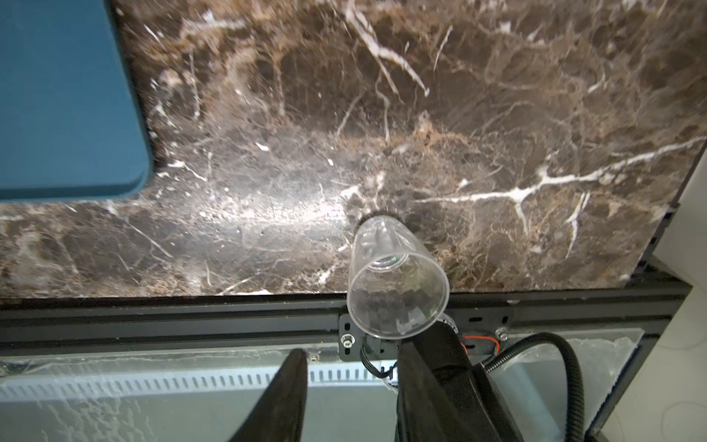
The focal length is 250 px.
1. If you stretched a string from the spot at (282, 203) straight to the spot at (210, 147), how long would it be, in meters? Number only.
0.070
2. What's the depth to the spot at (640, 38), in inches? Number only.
7.5
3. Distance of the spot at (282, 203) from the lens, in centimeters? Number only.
22.6
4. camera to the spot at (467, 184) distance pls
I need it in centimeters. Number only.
22.9
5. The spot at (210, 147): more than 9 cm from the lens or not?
yes
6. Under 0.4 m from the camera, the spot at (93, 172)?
yes
